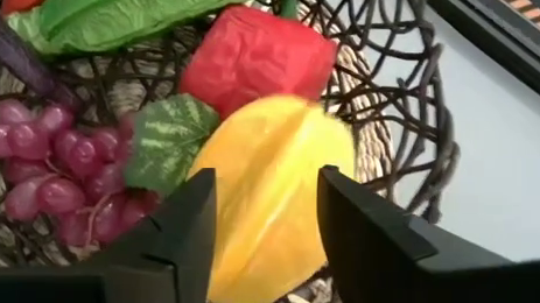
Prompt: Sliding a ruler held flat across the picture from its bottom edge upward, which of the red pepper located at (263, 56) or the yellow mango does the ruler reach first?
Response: the yellow mango

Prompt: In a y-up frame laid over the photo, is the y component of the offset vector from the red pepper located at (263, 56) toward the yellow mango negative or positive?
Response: negative

